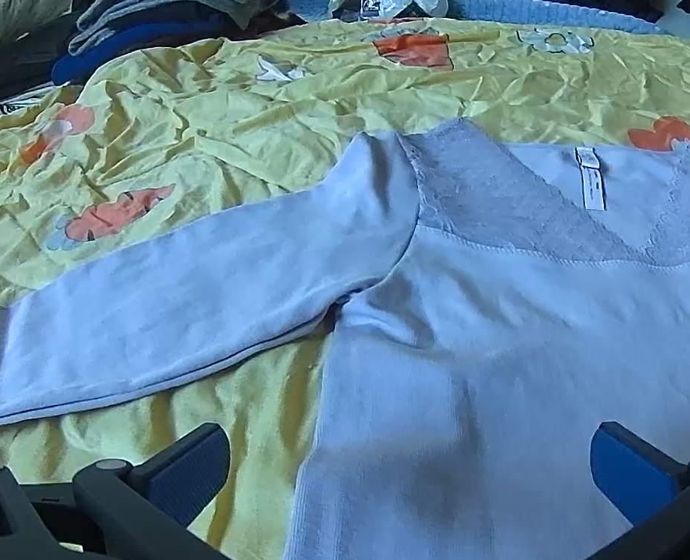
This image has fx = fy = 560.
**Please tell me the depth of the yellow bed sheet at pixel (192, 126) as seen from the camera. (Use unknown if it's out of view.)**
452 millimetres.

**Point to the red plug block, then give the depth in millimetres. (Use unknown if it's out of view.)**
unknown

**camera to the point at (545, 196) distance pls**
317 millimetres.

